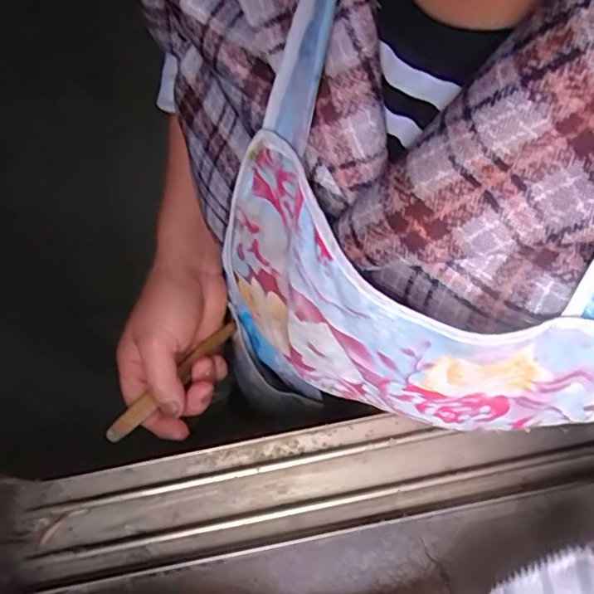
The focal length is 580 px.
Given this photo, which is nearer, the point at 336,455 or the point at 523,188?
the point at 523,188

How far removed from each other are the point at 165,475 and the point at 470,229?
0.893 ft

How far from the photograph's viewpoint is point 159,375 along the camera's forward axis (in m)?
0.416

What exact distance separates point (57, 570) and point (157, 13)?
0.371 meters

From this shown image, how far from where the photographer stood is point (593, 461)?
0.366 meters

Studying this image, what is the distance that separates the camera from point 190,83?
0.317m

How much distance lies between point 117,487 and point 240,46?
282 mm

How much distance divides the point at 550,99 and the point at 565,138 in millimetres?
20

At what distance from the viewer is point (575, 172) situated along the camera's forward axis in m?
0.178

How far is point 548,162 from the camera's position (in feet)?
0.593

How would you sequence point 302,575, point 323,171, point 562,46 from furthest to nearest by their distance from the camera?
1. point 302,575
2. point 323,171
3. point 562,46

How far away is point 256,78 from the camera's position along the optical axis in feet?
0.819

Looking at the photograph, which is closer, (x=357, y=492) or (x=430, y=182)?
(x=430, y=182)

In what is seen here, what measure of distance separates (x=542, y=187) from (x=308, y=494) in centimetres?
25.9

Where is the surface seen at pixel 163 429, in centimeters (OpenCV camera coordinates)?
(-10.0, 9.9, 43.0)

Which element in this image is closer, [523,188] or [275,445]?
[523,188]

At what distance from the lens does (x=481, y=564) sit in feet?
1.208

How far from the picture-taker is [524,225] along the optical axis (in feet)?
0.631

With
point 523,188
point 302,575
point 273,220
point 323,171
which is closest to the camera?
point 523,188

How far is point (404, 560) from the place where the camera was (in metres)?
0.369

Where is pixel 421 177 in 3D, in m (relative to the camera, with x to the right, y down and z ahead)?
(0.042, -0.040, 0.194)

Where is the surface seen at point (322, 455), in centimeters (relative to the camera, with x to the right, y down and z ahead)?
(1.7, 10.4, 38.0)

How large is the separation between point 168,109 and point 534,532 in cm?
41.1
